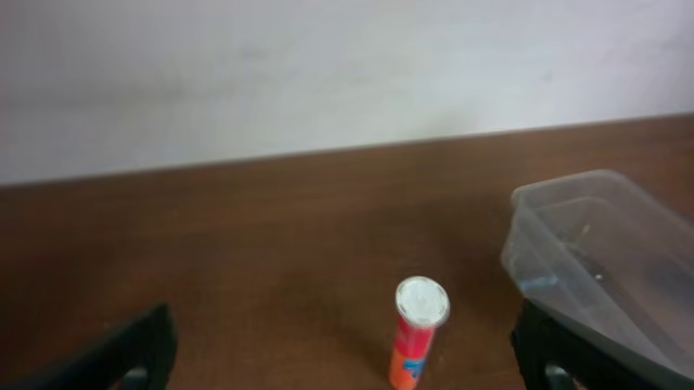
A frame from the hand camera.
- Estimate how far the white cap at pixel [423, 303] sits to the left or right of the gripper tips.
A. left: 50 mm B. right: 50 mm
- B.
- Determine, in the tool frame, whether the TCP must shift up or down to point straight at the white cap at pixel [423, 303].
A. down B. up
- A.
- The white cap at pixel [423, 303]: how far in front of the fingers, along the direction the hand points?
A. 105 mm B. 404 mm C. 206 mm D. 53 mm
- A.
